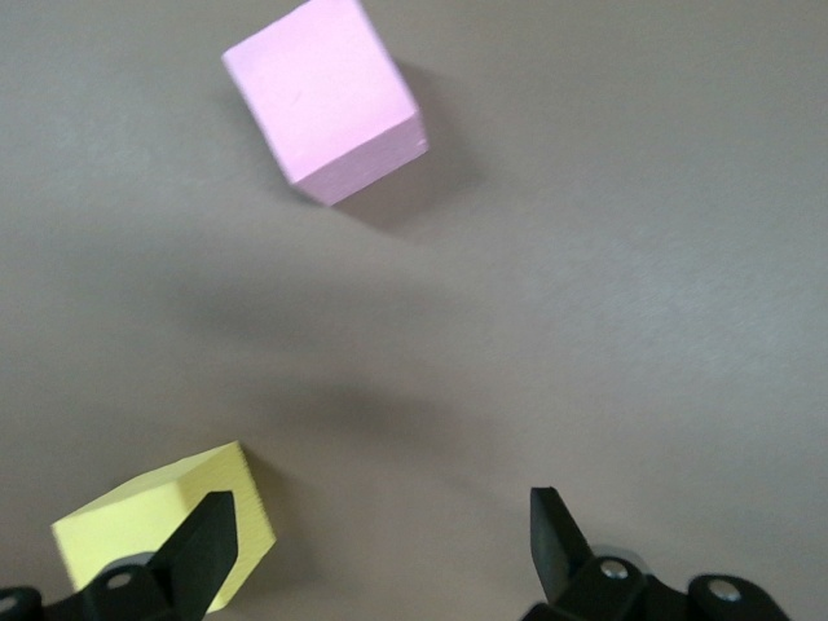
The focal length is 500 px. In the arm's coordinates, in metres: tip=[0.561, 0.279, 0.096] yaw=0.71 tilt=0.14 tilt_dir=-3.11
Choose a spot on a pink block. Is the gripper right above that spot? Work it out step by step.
Pink block: at (331, 104)
Where the gripper would land: (416, 420)
Error right in the image ~ -0.026 m
Error up in the image ~ 0.143 m
Image right, in the arm's axes = (cos(yaw), sin(yaw)) = (cos(0.71), sin(0.71)) = (0.758, 0.652)
Image up, in the arm's axes = (-sin(yaw), cos(yaw)) = (-0.652, 0.758)
Move = error right * image right + error up * image up = -0.026 * (0.758, 0.652) + 0.143 * (-0.652, 0.758) = (-0.113, 0.091) m
New position = tip + move = (0.561, 0.279) + (-0.113, 0.091) = (0.448, 0.370) m
Length of the move = sqrt((-0.113)**2 + 0.091**2) = 0.145 m
Lined up (within 0.02 m)? 0.145 >= 0.02, so no
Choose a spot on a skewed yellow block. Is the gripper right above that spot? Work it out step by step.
Skewed yellow block: at (131, 520)
Where the gripper would land: (416, 420)
Error right in the image ~ -0.121 m
Error up in the image ~ -0.032 m
Image right, in the arm's axes = (cos(yaw), sin(yaw)) = (cos(0.71), sin(0.71)) = (0.758, 0.652)
Image up, in the arm's axes = (-sin(yaw), cos(yaw)) = (-0.652, 0.758)
Move = error right * image right + error up * image up = -0.121 * (0.758, 0.652) + (-0.032) * (-0.652, 0.758) = (-0.071, -0.103) m
New position = tip + move = (0.561, 0.279) + (-0.071, -0.103) = (0.490, 0.176) m
Length of the move = sqrt((-0.071)**2 + (-0.103)**2) = 0.125 m
Lined up (within 0.02 m)? 0.125 >= 0.02, so no
